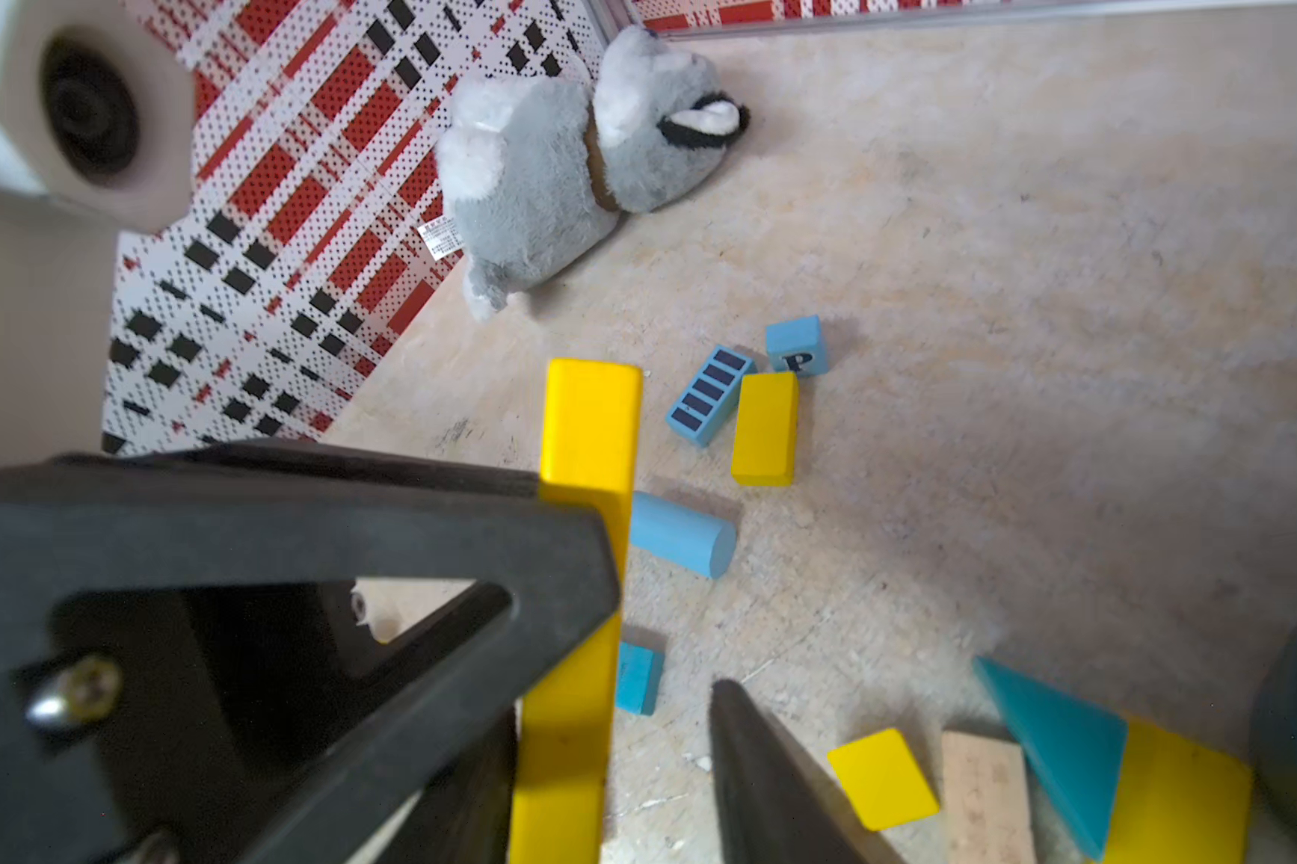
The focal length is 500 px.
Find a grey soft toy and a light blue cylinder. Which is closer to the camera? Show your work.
Grey soft toy: at (550, 160), depth ≈ 37.4 cm
Light blue cylinder: at (694, 540), depth ≈ 25.7 cm
Comparison: 25.7 < 37.4
Closer to the camera: light blue cylinder
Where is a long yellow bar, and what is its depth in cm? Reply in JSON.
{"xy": [595, 394], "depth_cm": 8.1}
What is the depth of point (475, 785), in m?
0.073
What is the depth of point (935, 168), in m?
0.312
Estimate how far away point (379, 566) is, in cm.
6.5
